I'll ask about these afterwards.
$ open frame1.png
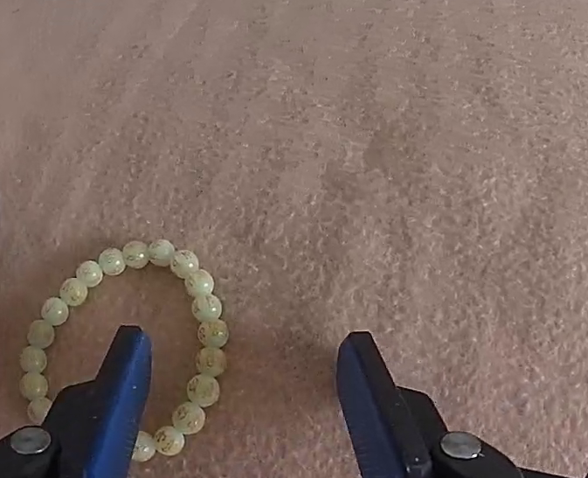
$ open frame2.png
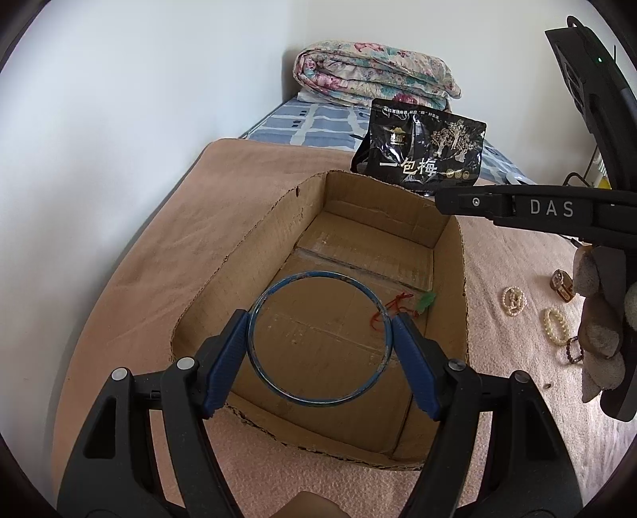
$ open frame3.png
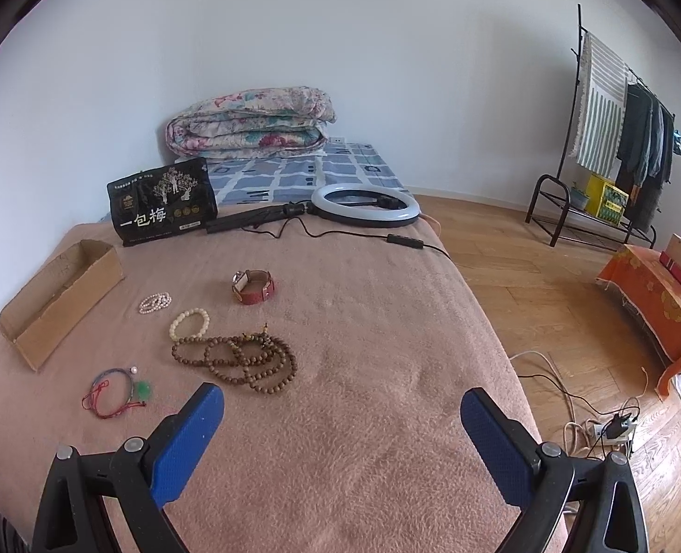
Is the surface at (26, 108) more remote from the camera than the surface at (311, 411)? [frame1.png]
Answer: yes
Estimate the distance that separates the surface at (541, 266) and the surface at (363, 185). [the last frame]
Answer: ~1.020m
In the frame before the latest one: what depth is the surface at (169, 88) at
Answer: ~0.260m
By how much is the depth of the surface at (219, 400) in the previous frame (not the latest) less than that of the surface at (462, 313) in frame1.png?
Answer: 0.072m
